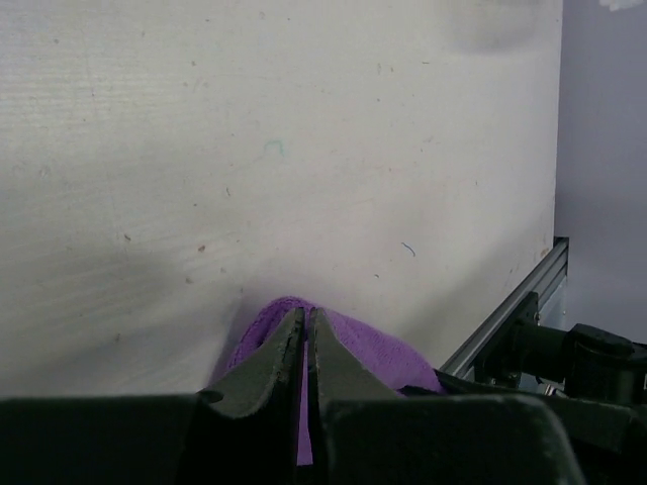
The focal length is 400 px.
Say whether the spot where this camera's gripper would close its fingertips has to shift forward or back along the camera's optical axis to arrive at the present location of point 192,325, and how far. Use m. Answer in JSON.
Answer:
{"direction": "forward", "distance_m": 0.033}

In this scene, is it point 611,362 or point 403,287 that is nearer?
point 403,287

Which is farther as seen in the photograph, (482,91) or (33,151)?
(482,91)

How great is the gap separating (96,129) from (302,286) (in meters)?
0.130

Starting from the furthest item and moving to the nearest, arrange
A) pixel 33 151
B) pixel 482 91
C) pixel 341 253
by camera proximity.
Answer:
pixel 482 91 → pixel 341 253 → pixel 33 151

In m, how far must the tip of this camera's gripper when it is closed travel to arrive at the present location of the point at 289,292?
0.077

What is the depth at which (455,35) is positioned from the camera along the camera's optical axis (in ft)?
1.086

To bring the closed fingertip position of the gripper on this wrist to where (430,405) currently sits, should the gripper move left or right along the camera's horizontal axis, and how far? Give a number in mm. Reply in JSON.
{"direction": "right", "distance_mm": 17}

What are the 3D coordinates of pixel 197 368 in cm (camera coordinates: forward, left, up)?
(18.5, 6.3, -5.8)

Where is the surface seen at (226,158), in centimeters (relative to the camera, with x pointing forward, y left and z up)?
(18.4, 4.8, 4.1)

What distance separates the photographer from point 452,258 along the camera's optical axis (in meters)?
0.373

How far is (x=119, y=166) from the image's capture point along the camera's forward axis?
0.151 metres

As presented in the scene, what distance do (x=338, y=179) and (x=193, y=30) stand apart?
0.365ft

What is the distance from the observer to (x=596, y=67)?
58.5 cm

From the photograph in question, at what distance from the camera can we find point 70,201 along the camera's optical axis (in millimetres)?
140

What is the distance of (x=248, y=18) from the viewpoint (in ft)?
0.604

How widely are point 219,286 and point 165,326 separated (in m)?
0.031

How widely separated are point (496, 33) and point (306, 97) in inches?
11.20

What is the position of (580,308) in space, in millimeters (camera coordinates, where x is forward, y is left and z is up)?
(721, -463, -116)

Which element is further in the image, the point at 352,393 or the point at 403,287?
the point at 403,287

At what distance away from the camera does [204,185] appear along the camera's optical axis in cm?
17.8

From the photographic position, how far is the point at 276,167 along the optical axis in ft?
0.678

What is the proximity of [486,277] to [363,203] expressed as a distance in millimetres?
246

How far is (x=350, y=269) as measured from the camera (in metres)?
0.261

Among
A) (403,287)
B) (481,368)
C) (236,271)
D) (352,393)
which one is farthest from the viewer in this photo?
(481,368)

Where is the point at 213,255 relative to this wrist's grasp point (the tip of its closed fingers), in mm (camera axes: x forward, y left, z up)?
(37, 46, 20)

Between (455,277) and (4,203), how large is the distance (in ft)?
1.135
